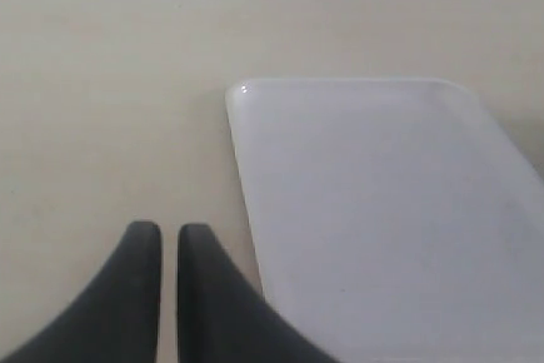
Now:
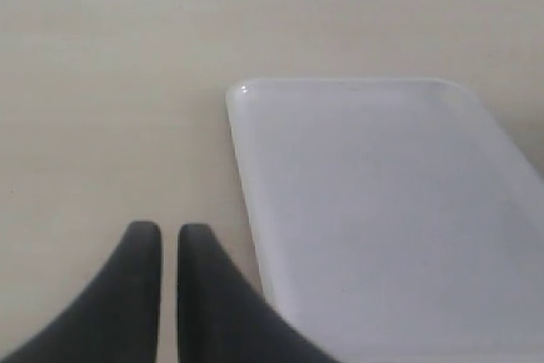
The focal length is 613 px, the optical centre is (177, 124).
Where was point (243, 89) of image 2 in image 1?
[242, 89]
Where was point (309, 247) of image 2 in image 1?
[308, 247]
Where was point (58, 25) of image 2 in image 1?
[58, 25]
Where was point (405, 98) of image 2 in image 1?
[405, 98]
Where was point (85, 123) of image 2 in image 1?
[85, 123]
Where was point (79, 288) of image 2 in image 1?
[78, 287]
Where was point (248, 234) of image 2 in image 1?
[247, 234]
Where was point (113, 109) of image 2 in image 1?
[112, 109]
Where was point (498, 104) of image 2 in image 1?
[498, 105]
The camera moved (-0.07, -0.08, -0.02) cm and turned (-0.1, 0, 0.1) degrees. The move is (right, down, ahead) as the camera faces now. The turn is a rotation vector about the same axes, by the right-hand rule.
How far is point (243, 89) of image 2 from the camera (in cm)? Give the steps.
Match in image 1: (242, 89)
Lens distortion: small
Without the rotation = (242, 89) rotated by (0.1, 0, -0.1) degrees = (242, 88)
Shift in x = 242 − 243 = -1 px, too small to triangulate
Estimated depth ≈ 49.3 cm
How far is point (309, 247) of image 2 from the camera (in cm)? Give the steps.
Match in image 1: (308, 247)
Lens distortion: small
Without the rotation = (308, 247) rotated by (0.1, 0, -0.1) degrees = (308, 246)
Shift in x = 308 − 309 = -1 px, too small to triangulate
Estimated depth ≈ 36.1 cm
